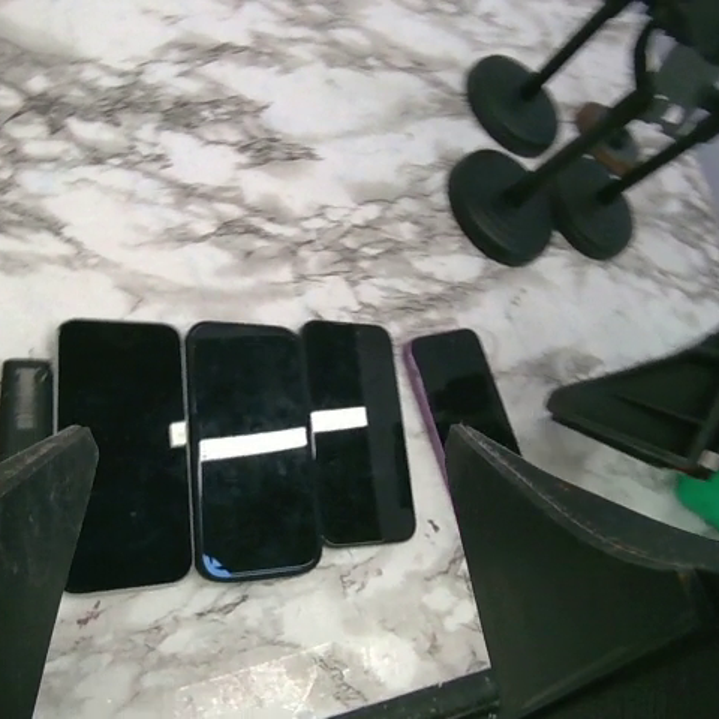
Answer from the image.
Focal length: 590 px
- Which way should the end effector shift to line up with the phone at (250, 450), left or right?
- Left.
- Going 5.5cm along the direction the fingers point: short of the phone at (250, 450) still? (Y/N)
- Y.
